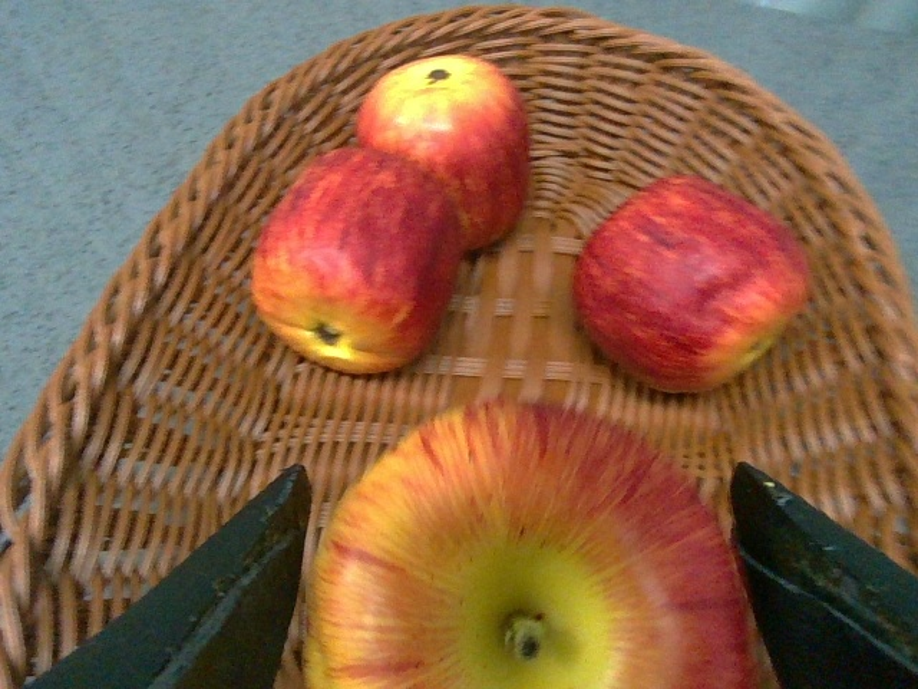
To set a cup down right next to the wicker basket at pixel x=174, y=408, which side of the image should it go on, right or left? Left.
Pulling the wicker basket at pixel x=174, y=408 toward the side edge of the photo it's farthest from: right or left? Right.
